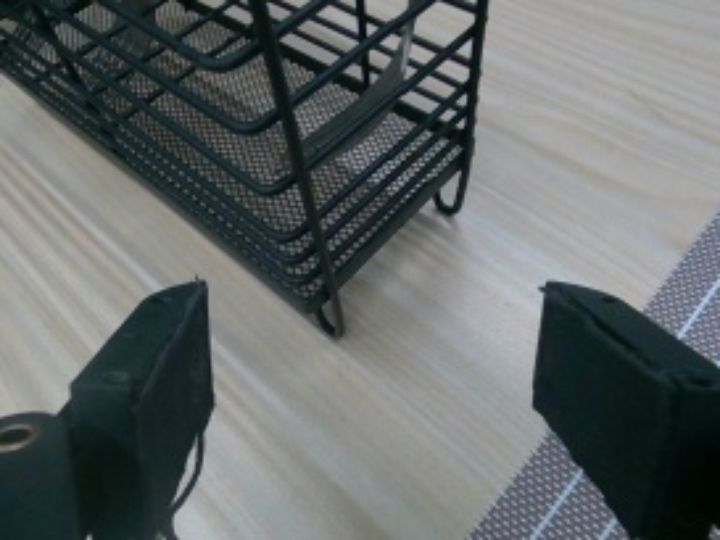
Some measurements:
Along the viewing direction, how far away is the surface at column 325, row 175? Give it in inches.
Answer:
8.8
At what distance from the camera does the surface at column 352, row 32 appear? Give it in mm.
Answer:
261
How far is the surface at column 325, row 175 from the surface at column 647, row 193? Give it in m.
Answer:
0.116
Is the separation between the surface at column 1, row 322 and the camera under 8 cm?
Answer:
nope
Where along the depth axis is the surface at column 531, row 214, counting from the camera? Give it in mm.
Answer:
208
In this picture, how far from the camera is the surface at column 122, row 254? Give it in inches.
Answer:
8.3
